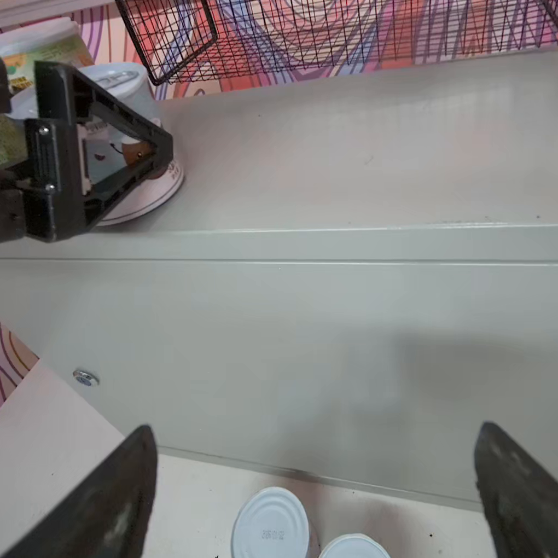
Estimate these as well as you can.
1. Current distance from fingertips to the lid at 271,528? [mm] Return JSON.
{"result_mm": 326}
